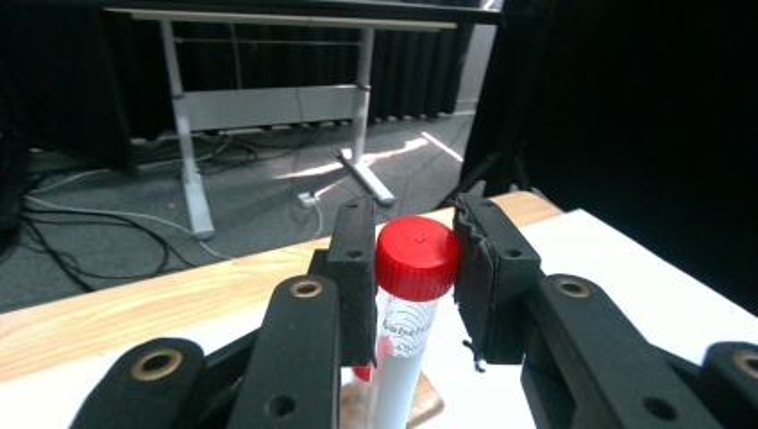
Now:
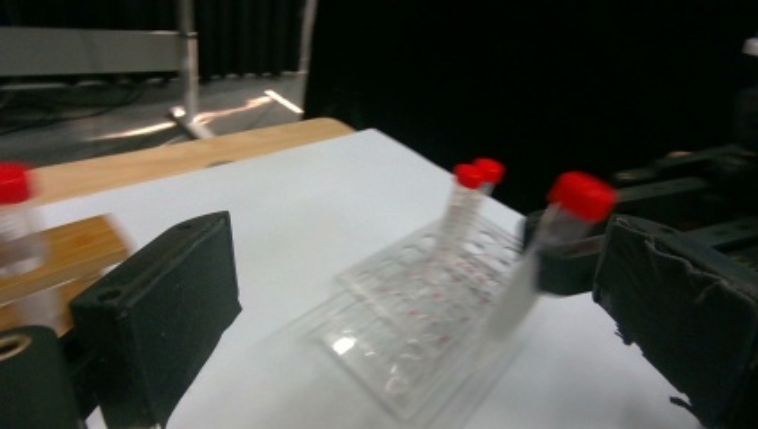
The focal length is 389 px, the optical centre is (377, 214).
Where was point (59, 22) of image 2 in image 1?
[267, 80]
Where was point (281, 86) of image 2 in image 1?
[437, 128]
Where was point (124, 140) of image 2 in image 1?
[304, 179]
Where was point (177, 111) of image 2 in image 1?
[347, 153]
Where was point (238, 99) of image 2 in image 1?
[397, 140]
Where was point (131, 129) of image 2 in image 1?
[309, 169]
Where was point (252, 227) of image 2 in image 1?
hidden
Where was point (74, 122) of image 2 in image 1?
[267, 162]
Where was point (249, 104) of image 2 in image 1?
[407, 146]
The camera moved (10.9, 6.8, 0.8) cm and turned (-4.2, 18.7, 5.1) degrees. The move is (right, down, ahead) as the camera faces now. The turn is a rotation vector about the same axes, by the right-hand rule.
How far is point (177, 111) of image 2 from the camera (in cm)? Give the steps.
Match in image 1: (347, 153)
Lens distortion: small
Corrected for the turn = (347, 153) rotated by (4.2, -18.7, -5.1) degrees = (202, 126)
Disparity in x = 202 - 177 = 25 px
Pixels from centre = 202 - 377 = -175 px
Depth = (focal length * move right - pixels from centre * move ahead) / disparity = (389 * 10.9 - (-175) * 0.8) / 25 = (4240.1 - (-140)) / 25 = 4380.1 / 25 = 175.2 cm
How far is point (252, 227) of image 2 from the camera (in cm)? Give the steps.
Match in image 1: hidden, so can't triangulate
Estimated depth ≈ 37.2 cm
